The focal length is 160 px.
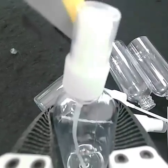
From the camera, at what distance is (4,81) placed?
251 millimetres

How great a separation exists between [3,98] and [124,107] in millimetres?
190

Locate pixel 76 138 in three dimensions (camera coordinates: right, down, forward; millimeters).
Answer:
(-5, 38, 112)

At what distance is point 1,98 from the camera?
23.6 cm

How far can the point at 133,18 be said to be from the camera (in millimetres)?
327

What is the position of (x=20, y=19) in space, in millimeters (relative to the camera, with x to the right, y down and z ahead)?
(-128, -129, 327)

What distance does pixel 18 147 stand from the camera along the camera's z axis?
0.083m

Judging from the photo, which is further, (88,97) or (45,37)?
(45,37)

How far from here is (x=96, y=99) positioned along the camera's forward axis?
104 millimetres

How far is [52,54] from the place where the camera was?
10.98 inches

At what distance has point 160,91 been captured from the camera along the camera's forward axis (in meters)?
0.220

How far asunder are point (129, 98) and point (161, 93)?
49mm

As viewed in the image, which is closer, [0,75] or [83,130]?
[83,130]

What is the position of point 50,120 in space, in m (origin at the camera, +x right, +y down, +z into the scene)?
(-0.023, 0.025, 0.110)

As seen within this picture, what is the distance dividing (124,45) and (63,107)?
173mm

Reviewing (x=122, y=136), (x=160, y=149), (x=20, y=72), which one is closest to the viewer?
(x=122, y=136)

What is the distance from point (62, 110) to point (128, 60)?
153mm

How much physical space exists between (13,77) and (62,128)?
0.177 metres

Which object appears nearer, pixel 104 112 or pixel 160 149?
pixel 104 112

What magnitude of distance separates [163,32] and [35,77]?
0.835 feet

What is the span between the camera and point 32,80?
251 millimetres

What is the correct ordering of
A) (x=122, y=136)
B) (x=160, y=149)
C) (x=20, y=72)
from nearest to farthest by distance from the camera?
(x=122, y=136), (x=160, y=149), (x=20, y=72)

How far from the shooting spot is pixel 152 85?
0.723 ft
